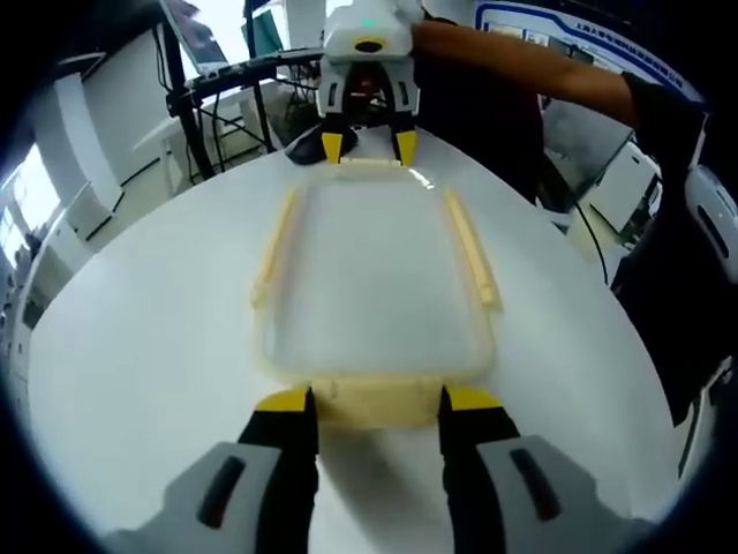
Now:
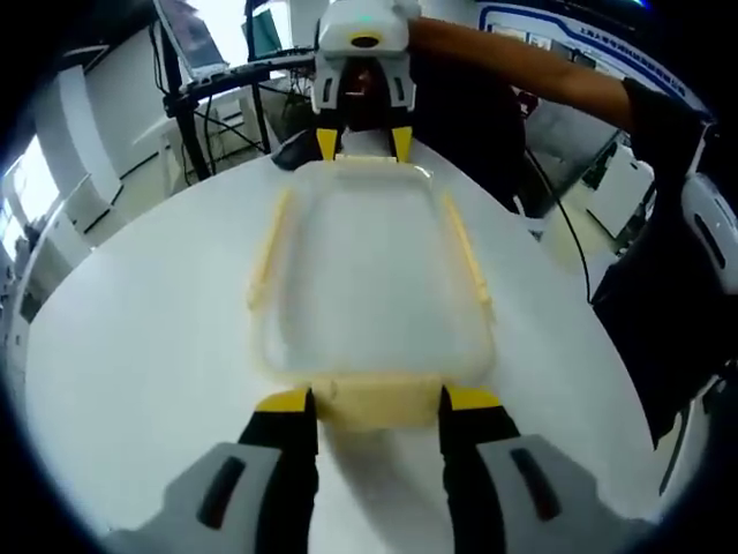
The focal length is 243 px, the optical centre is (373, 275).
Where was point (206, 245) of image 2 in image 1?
[215, 244]
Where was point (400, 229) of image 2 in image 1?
[428, 223]
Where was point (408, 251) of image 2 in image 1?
[440, 246]
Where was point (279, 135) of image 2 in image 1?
[282, 138]
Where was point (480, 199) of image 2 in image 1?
[502, 193]
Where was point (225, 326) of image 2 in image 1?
[240, 333]
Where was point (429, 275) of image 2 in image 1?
[464, 271]
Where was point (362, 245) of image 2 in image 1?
[390, 240]
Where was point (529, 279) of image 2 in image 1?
[559, 274]
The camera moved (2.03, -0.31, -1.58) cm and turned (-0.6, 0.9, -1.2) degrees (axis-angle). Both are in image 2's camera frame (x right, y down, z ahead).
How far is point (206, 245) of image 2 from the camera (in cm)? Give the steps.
In image 1: (215, 244)
Lens distortion: too large to triangulate
Depth by eye ≈ 20.6 cm
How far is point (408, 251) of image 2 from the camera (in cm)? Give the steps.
In image 1: (440, 246)
Lens distortion: small
Without the rotation = (440, 246) rotated by (0.6, -0.9, 1.2) degrees = (437, 245)
Disparity in x = 437 - 408 = 29 px
Pixels from centre = 437 - 373 = 64 px
Depth = (focal length · move right - pixels from centre · move ahead) / disparity = (243 · 2.03 - 64 · (-1.58)) / 29 = (493.29 - (-101.12)) / 29 = 594.41 / 29 = 20.5 cm
